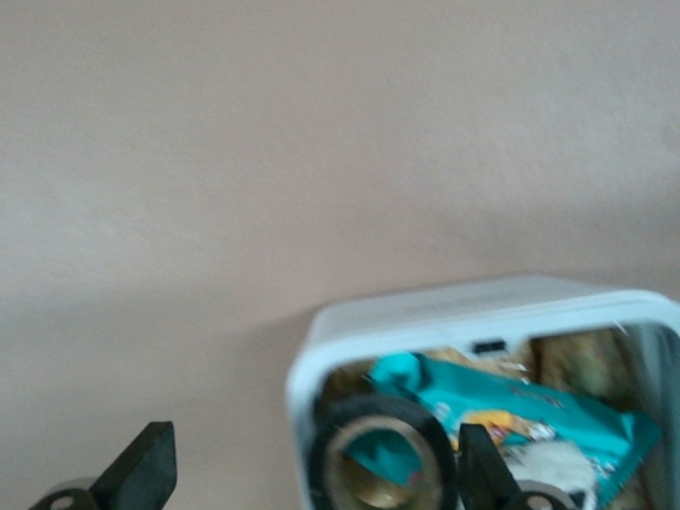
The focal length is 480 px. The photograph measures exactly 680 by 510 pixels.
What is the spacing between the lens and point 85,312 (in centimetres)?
28.7

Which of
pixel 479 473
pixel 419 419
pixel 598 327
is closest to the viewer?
pixel 479 473

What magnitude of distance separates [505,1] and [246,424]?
290 mm

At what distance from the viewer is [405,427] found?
156 millimetres

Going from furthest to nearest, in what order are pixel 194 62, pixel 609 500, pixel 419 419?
1. pixel 194 62
2. pixel 609 500
3. pixel 419 419

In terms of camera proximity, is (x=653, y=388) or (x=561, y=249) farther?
(x=561, y=249)

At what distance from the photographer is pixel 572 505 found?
166 mm

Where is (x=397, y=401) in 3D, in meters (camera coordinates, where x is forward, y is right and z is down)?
(0.159, 0.019, 0.049)

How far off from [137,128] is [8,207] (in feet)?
0.293

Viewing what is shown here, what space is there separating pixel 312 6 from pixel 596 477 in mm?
270

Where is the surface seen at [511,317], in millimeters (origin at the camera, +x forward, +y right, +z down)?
(166, 60, 22)

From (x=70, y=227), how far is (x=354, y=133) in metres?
0.175

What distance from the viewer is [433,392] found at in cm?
17.5

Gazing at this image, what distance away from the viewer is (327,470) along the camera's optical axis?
0.159 m

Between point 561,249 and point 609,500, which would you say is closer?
point 609,500

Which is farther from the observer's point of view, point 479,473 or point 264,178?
point 264,178

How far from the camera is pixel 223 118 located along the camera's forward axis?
27.9 centimetres

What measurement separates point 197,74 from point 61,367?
7.55 inches

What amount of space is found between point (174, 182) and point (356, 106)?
0.114m

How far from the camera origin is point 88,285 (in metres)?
0.286

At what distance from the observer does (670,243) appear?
0.934 feet

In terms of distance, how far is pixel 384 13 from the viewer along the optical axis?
276 millimetres

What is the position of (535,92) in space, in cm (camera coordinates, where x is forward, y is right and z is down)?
(27.9, 11.3, -9.4)
